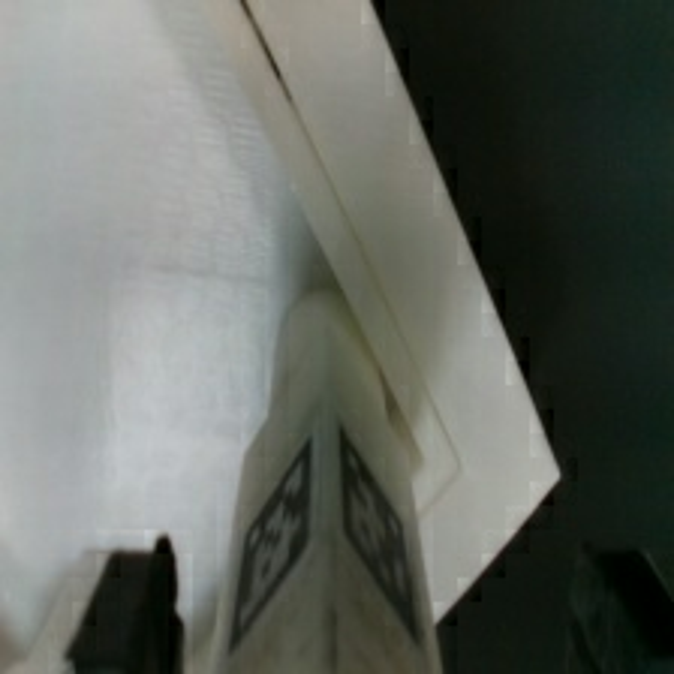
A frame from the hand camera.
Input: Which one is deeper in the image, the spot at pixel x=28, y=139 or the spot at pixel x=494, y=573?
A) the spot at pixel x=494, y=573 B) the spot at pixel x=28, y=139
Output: A
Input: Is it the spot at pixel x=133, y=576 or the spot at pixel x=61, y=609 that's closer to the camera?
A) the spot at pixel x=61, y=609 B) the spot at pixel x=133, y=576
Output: B
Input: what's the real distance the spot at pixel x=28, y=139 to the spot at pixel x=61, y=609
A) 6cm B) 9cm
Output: B
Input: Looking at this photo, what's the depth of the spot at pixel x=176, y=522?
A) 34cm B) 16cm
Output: B
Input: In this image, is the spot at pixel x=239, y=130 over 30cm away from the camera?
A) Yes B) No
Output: B
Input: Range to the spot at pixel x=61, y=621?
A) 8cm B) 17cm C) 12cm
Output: B
